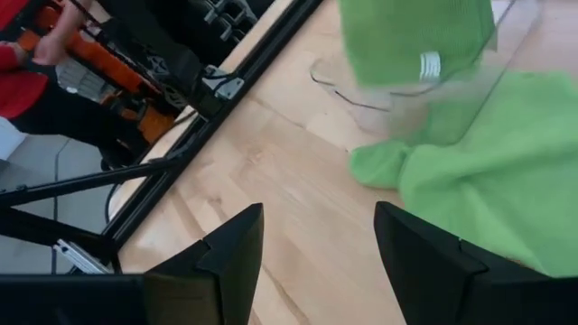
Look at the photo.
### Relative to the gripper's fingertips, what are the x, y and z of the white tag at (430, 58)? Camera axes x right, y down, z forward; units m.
(0.126, -0.122, 0.173)

